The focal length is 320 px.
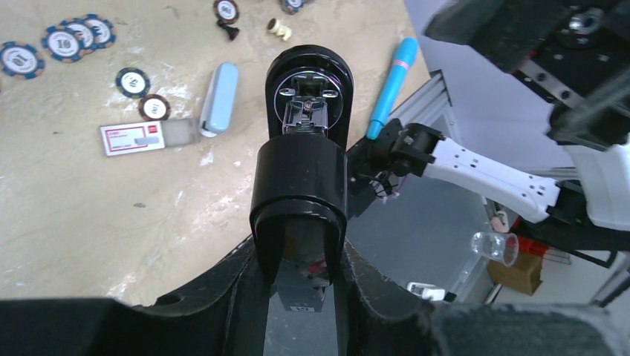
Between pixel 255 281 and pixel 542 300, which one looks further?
pixel 542 300

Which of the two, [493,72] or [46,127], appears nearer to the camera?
[46,127]

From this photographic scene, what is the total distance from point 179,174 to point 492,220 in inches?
35.46

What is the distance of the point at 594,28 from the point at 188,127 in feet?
1.436

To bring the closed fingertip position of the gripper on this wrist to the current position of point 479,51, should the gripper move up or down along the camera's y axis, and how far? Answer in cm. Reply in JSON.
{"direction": "up", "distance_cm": 12.3}

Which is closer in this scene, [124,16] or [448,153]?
[124,16]

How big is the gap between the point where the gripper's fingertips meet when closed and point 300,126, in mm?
51

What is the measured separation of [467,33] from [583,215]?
396mm

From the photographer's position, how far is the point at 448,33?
0.678ft

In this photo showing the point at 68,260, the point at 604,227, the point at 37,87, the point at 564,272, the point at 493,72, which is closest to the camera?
the point at 37,87

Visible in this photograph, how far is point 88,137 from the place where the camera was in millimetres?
392

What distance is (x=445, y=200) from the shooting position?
0.830 meters

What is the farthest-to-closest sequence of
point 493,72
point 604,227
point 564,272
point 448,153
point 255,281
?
point 564,272, point 493,72, point 448,153, point 604,227, point 255,281

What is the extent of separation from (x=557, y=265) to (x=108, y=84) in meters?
3.037

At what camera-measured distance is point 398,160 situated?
576 mm

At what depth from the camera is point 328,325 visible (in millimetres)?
624

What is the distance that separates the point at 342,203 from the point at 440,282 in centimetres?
84.4

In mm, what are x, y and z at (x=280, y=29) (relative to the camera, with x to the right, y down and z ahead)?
(-65, -247, 519)

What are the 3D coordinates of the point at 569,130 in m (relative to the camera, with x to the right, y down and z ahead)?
(0.129, -0.026, 0.163)

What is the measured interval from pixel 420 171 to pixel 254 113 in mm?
306

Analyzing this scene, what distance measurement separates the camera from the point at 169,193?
0.450m

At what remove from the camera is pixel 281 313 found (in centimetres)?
56.2

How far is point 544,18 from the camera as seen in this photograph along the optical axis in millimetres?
211

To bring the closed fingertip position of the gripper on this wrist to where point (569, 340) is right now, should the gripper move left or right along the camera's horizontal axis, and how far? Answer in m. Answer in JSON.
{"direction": "right", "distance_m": 0.033}

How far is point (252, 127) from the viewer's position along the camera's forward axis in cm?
51.8

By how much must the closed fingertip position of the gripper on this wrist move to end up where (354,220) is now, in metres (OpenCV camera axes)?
(0.077, 0.057, 0.500)

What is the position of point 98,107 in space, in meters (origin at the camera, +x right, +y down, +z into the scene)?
(-0.277, -0.091, 0.395)
